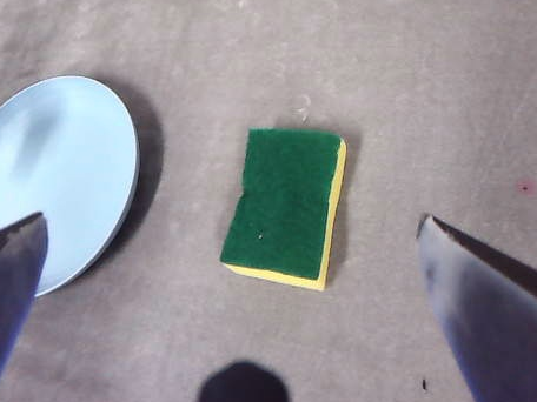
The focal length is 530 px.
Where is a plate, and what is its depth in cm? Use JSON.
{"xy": [63, 160], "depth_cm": 48.1}
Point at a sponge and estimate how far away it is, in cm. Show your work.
Location: (277, 242)
Edges: (270, 280), (300, 130)
Span in the image = √((300 − 270)² + (280 − 130)²) = 153 px
Physical span ≈ 10.3 cm
Depth = focal length × physical span / span in the image = 530 × 10.3 / 153 = 35.7 cm
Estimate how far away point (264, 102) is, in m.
0.43
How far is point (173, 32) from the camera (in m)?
0.50
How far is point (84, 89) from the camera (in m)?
0.49
